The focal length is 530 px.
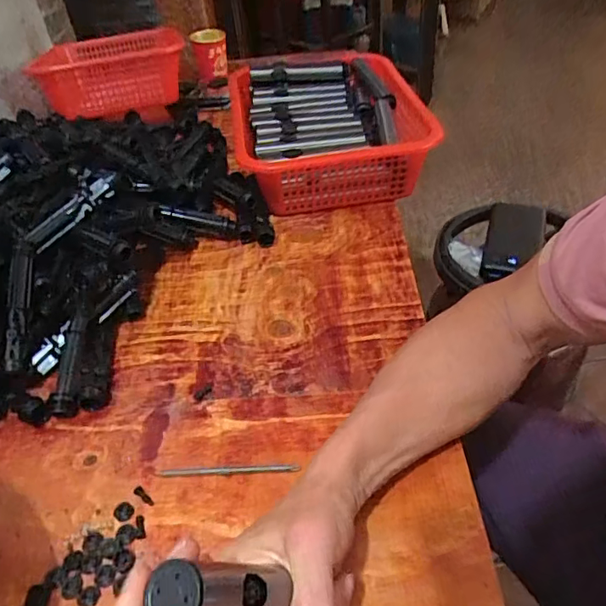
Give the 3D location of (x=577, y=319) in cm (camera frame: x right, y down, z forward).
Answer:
(19.4, 1.2, 37.1)

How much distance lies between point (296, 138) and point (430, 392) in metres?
0.398

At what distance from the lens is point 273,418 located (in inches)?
18.06

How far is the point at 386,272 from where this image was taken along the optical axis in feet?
1.912

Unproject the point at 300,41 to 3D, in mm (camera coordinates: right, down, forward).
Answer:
(-14, -1249, 2506)

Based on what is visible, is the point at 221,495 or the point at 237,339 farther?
the point at 237,339

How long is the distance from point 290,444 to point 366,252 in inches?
10.48

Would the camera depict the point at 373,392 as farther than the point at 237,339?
No

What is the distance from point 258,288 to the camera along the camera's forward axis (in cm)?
58.6

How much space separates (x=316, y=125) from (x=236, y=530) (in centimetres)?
51.0

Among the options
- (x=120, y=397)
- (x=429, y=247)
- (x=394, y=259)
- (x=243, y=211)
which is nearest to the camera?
(x=120, y=397)

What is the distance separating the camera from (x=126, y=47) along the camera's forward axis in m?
1.050

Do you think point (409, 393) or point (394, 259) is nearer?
point (409, 393)

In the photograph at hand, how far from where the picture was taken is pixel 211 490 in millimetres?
411

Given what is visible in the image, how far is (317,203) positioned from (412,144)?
135 millimetres

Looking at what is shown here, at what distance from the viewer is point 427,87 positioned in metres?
2.468

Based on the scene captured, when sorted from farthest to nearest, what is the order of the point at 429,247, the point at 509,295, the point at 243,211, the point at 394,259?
the point at 429,247, the point at 243,211, the point at 394,259, the point at 509,295

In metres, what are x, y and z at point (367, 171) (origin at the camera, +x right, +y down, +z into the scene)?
(0.078, -0.160, 0.642)

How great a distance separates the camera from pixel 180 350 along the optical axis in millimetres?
530

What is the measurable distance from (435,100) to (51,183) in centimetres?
224.8

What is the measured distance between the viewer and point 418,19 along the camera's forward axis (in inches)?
98.49

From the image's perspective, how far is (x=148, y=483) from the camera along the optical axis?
422 millimetres

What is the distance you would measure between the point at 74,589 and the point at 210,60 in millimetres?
918
